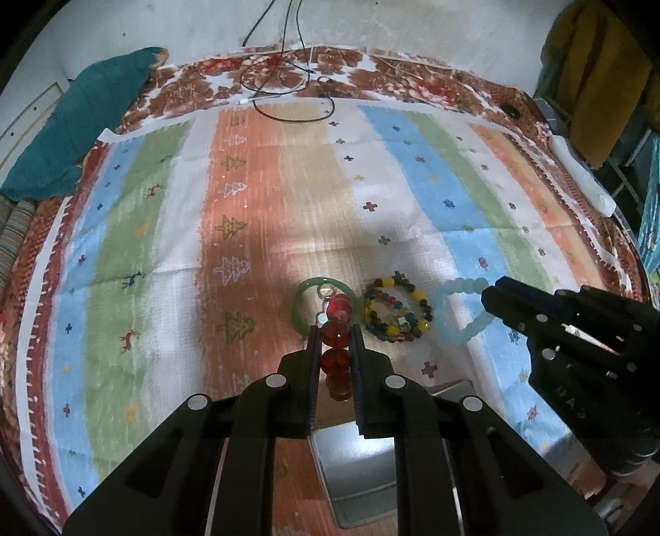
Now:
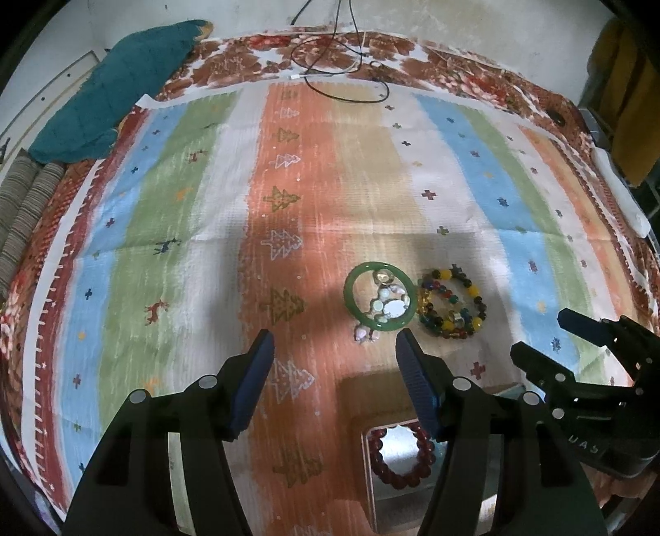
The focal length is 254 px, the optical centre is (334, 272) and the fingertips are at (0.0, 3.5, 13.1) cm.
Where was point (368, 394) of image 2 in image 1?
[320, 401]
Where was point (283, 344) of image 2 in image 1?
[238, 361]
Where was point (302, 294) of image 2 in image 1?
[252, 314]
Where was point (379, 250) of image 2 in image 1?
[322, 266]
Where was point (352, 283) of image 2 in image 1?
[298, 300]
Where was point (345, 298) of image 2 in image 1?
[292, 314]
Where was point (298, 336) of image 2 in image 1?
[252, 352]
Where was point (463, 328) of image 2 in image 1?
[408, 331]
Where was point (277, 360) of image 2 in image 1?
[235, 375]
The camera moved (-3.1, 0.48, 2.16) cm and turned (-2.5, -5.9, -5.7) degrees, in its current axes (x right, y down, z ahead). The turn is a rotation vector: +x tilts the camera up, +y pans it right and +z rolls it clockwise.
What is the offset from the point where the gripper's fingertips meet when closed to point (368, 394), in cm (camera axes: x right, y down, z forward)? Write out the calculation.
Same point in image 1: (320, 401)
Lens distortion: too large to triangulate
Estimated depth ≈ 20.4 cm
Right of the camera ≈ 3.0 cm
Down from the camera ≈ 10.8 cm
Offset = (right, down, depth) − fingertips = (3.0, 10.8, 20.4) − (0.0, 3.5, 13.1) = (3.0, 7.3, 7.3) cm
Would closing now pinch that exact spot? no
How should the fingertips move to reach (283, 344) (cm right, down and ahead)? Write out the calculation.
Same point in image 1: (238, 361)
Lens distortion: too large to triangulate
Estimated depth ≈ 21.3 cm
Right of the camera ≈ -4.5 cm
Down from the camera ≈ 6.3 cm
Offset = (right, down, depth) − fingertips = (-4.5, 6.3, 21.3) − (0.0, 3.5, 13.1) = (-4.5, 2.8, 8.2) cm
Would closing now pinch that exact spot? no
